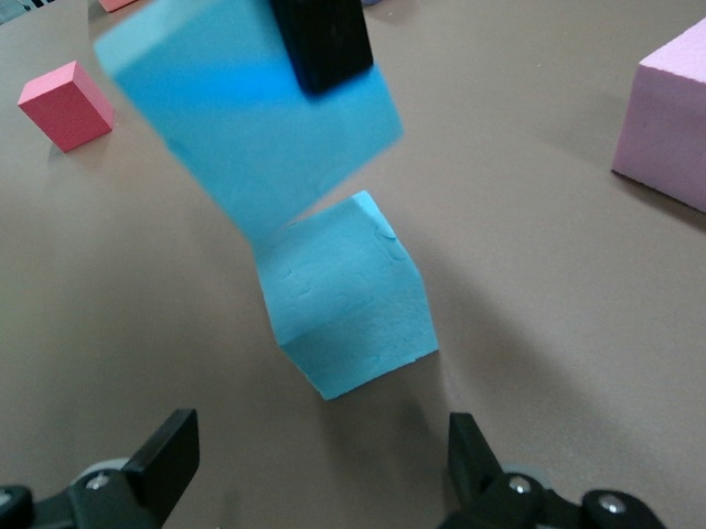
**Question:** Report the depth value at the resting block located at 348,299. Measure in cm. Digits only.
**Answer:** 16.5

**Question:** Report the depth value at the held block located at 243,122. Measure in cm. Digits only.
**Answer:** 14.0

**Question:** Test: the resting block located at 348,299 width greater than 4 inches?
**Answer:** no

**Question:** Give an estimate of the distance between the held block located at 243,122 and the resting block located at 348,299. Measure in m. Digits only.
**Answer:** 0.073

